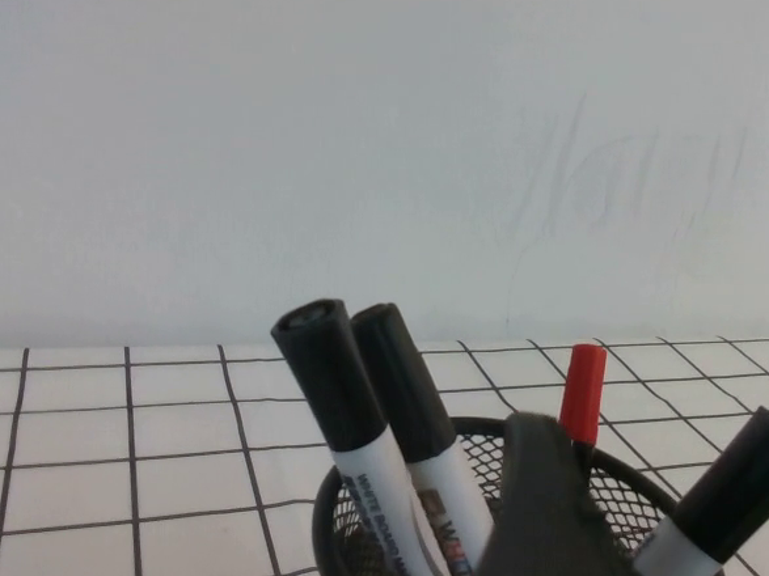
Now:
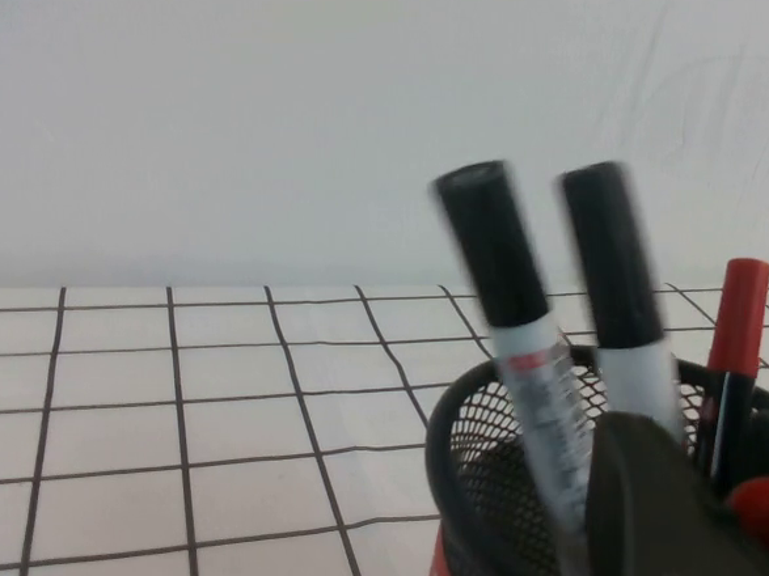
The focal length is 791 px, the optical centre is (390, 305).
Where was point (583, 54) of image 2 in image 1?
[510, 134]
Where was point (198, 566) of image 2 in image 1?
out of view
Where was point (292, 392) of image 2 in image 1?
[239, 447]
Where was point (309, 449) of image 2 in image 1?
[252, 503]
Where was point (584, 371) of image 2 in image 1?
[480, 438]
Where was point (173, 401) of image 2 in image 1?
[127, 458]
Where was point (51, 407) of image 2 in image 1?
[13, 466]
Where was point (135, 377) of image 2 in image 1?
[92, 436]
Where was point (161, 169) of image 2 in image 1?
[121, 239]
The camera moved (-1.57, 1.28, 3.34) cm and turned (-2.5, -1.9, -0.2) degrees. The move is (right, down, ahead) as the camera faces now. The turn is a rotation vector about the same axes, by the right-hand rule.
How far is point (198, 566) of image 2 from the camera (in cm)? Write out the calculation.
In image 1: out of view, so can't triangulate
Estimated depth ≈ 25.3 cm
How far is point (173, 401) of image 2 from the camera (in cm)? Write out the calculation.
In image 1: (127, 458)
Lens distortion: small
With the camera's turn undone = (127, 458) rotated by (2.5, 1.9, 0.2) degrees = (157, 420)
Parallax in y = 420 - 401 = 19 px
Pixels from centre = 420 - 305 = 115 px
Depth = (focal length · move down - pixels from centre · move ahead) / parallax = (791 · 1.28 - 115 · 3.34) / 19 = (1012.48 - 384.1) / 19 = 628.38 / 19 = 33.1 cm
